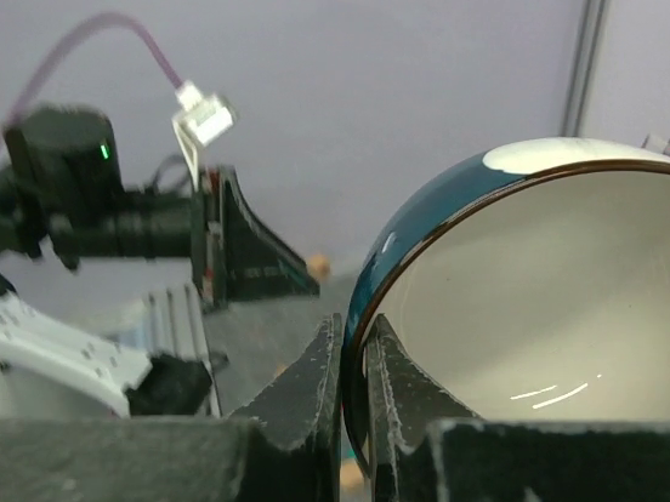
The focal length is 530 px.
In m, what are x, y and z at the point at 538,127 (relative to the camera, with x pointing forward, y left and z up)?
(0.936, -0.369, 0.223)

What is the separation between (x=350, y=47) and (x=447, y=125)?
22.3cm

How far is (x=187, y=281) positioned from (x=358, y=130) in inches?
15.11

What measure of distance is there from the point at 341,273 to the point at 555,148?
790 mm

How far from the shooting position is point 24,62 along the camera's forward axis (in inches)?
25.32

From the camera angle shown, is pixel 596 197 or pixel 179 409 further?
pixel 179 409

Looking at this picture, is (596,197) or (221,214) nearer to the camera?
(596,197)

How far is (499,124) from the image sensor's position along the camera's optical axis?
90.7 cm

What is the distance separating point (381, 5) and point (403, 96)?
0.463 feet

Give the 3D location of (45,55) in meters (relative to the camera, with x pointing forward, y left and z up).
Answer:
(0.645, 0.344, 0.233)

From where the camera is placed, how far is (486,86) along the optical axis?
2.810ft

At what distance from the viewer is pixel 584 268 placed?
0.152m

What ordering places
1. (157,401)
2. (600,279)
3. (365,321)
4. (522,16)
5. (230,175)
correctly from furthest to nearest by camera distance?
(522,16) > (157,401) > (230,175) > (600,279) > (365,321)

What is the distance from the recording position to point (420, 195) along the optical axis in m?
0.130

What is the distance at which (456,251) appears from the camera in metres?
0.150

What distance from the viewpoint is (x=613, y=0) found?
2.615 ft

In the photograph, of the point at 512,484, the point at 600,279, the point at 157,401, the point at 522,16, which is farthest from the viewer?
the point at 522,16

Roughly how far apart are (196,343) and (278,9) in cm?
48.5

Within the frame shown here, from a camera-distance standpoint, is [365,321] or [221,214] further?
[221,214]

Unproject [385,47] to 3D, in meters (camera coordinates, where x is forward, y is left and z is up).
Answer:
(0.767, -0.074, 0.295)

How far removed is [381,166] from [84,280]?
51.2cm

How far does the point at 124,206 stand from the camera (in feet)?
1.347

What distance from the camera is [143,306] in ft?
2.879
